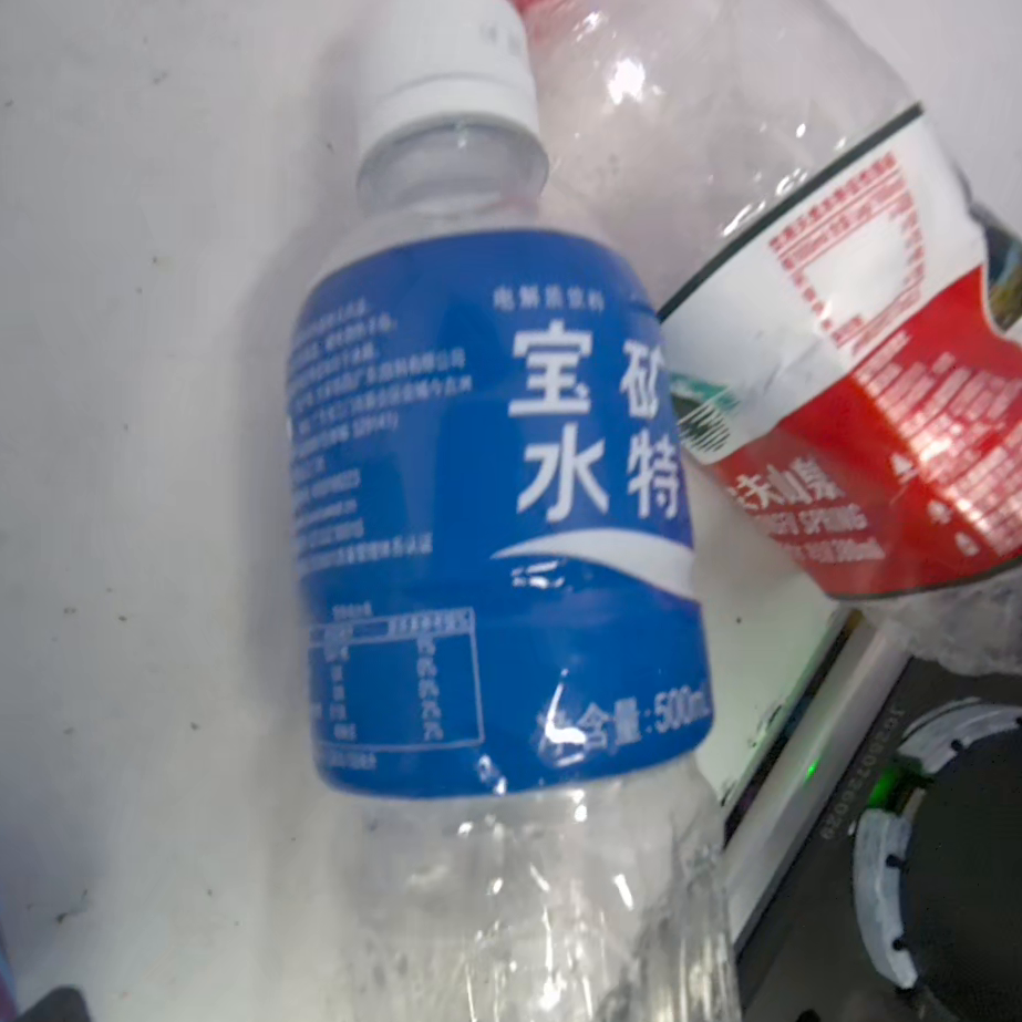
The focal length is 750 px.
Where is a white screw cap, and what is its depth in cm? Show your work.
Position in the image: (446, 69)
Edge pixels: (357, 75), (526, 52)
Span in the image = sqrt((526 - 357)^2 + (75 - 52)^2) = 171 px
Actual span ≈ 2.7 cm
Distance = focal length * actual span / span in the image = 750 * 2.7 / 171 = 11.8 cm
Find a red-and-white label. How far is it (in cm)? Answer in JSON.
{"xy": [911, 437], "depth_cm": 11.6}
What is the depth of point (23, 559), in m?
0.145
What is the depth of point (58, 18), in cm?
14.7
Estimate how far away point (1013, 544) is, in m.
0.117
